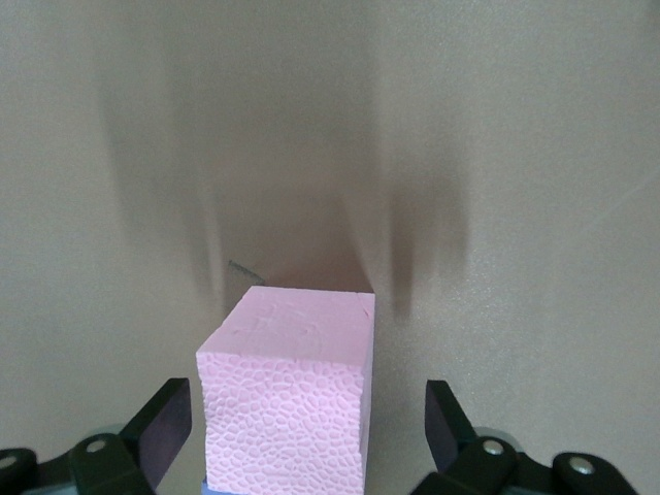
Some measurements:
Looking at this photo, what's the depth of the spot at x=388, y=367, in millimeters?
Roughly 194 mm from the viewpoint.
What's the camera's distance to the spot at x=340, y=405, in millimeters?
130 mm or so.
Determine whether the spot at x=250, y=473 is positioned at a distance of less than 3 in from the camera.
No.
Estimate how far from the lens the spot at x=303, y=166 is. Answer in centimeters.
The depth is 17.4 cm.
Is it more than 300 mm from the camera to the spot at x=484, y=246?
No.
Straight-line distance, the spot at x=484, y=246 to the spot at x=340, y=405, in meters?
0.092 m
